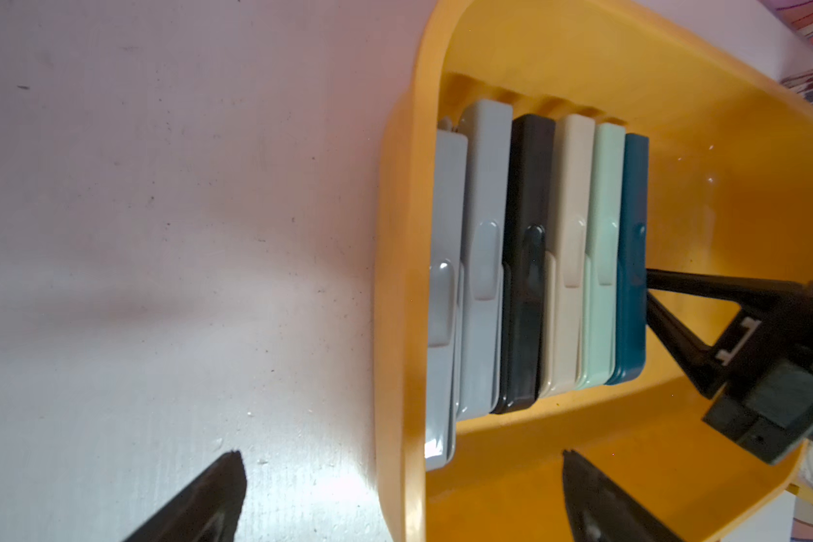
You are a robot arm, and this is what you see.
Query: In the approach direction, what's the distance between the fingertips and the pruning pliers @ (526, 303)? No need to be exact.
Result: 8 cm from the fingertips.
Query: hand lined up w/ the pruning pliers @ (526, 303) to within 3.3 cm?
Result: no
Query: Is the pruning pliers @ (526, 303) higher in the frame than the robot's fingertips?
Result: Yes.
